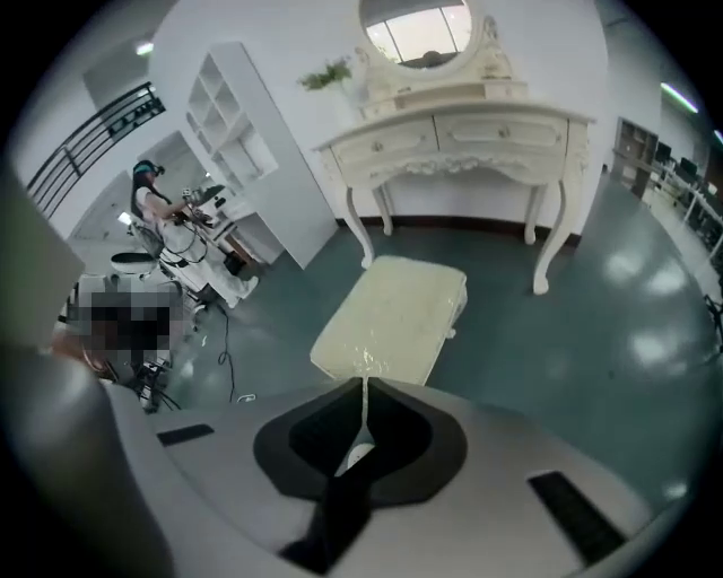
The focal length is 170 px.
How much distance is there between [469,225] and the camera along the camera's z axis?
3.305 feet

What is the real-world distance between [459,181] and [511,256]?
1.754ft

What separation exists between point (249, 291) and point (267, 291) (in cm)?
30.5

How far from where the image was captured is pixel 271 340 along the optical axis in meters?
1.059

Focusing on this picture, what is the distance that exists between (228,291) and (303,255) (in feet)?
2.800

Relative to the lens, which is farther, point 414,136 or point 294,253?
point 294,253

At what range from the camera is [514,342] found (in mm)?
585

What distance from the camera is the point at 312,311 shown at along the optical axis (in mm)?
1086

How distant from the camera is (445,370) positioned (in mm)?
635

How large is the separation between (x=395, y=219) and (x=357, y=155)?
78.5cm

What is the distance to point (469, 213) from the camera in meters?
0.952

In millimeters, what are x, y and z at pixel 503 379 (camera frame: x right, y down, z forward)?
(551, 348, 528)

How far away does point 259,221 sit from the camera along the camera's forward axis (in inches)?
58.73

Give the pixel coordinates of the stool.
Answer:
(393, 318)

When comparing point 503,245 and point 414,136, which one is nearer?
point 414,136

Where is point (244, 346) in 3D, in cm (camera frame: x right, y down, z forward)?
(-92.4, 40.9, 112.4)

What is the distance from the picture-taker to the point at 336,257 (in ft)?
4.409

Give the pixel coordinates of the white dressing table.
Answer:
[459, 140]
